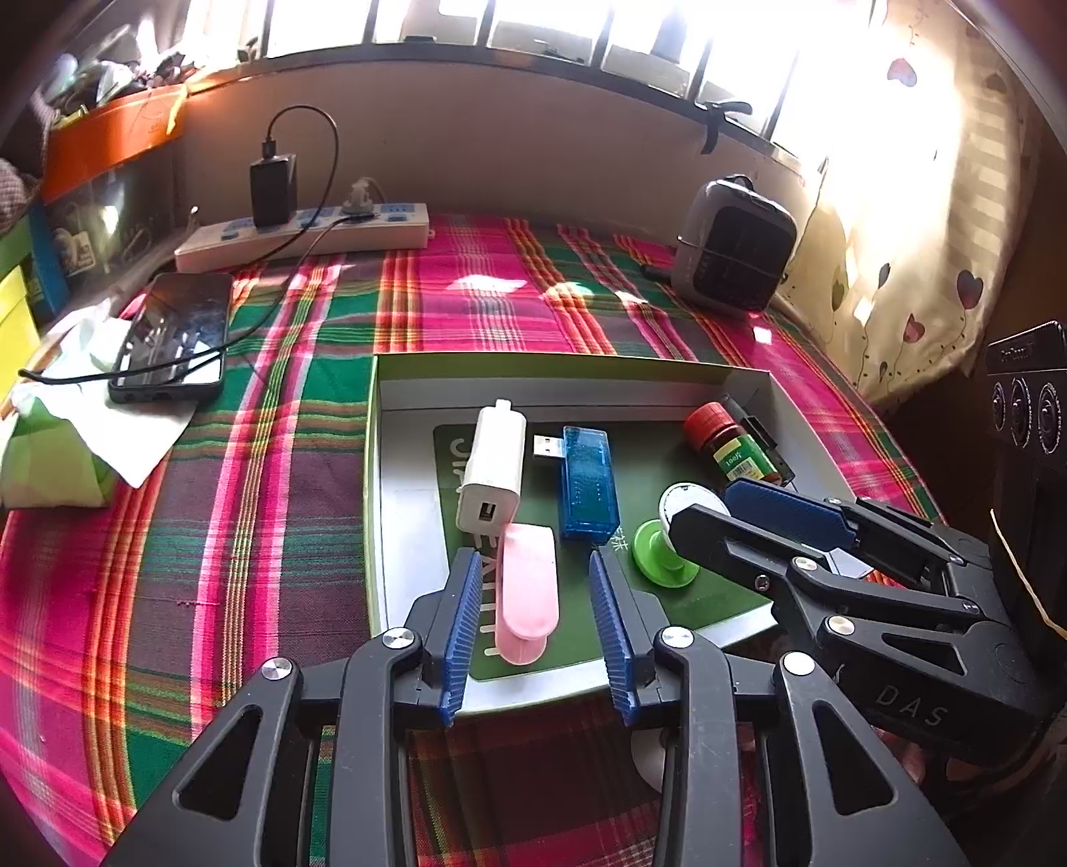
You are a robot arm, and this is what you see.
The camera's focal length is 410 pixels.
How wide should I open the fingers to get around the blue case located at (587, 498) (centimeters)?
2.3 centimeters
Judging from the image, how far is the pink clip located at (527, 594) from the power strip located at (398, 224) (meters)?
0.333 meters
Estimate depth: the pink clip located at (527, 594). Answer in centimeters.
12.5 centimeters
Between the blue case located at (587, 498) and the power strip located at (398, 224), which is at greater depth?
the power strip
